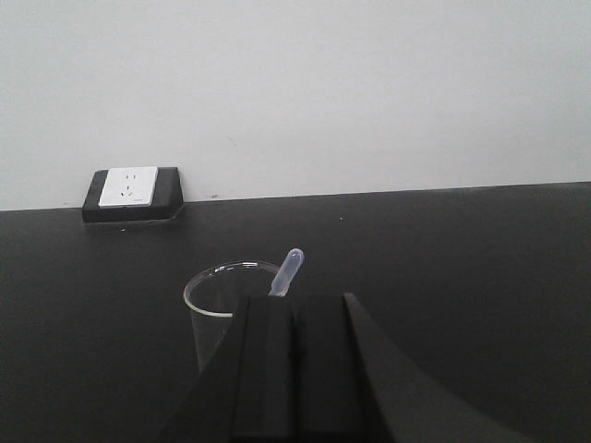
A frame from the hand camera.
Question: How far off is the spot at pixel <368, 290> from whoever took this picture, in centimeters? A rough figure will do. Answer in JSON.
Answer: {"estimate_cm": 49}

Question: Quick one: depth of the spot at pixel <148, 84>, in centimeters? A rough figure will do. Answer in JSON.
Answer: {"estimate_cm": 76}

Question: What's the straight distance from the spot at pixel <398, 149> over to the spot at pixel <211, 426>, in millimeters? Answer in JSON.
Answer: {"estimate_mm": 762}

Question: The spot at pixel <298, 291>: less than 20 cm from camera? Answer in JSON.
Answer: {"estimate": false}

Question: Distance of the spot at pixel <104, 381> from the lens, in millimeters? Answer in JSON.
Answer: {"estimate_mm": 371}

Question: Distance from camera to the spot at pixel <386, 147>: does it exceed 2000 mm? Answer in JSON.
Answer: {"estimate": false}

